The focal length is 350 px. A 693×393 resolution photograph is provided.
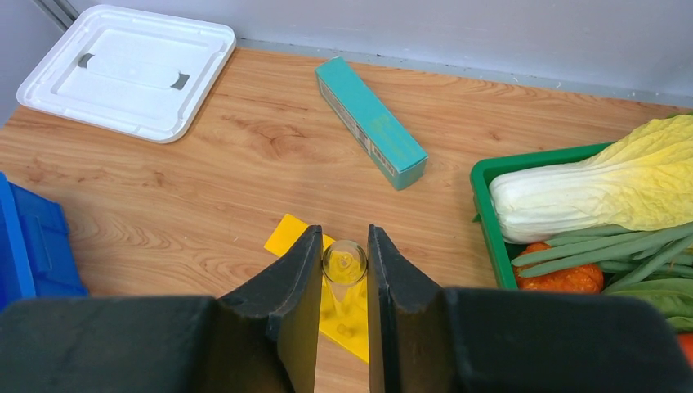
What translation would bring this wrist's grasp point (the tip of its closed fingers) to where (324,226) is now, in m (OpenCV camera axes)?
(-0.017, 0.020, 0.268)

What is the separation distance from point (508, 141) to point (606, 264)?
185mm

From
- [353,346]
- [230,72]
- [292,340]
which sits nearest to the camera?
[292,340]

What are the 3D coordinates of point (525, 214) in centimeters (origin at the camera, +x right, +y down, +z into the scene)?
(17.6, 1.9, 33.7)

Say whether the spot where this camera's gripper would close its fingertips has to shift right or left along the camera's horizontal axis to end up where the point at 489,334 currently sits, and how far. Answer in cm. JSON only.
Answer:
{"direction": "right", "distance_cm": 1.9}

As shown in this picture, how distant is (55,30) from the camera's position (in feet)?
2.035

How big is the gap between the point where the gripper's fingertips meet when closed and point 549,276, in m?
0.254

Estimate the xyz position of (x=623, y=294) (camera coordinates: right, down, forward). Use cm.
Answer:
(22.4, 8.0, 27.7)

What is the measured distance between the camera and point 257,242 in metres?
0.416

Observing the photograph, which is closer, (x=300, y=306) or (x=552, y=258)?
(x=300, y=306)

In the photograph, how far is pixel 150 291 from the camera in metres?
0.403

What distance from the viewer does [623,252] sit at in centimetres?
29.5

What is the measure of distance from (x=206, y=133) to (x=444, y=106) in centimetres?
33.0

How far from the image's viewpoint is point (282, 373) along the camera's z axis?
67 millimetres

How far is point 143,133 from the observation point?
19.02 inches

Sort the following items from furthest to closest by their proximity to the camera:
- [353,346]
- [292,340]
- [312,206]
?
[312,206] > [353,346] > [292,340]

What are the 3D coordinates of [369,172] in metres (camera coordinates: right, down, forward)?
(0.034, -0.028, 0.441)

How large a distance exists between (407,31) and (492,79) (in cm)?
13.6

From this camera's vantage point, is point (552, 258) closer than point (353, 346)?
Yes

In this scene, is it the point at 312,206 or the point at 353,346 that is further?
the point at 312,206

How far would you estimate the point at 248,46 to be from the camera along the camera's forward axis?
557mm

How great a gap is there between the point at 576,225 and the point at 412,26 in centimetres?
31.7

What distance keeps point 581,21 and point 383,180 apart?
0.293 meters

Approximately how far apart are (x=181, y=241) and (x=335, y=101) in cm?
25.8

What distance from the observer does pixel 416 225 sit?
0.408m

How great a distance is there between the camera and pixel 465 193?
1.372 feet

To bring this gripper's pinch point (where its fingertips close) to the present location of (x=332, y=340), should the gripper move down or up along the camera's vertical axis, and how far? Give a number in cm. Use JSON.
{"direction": "down", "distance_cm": 13.4}
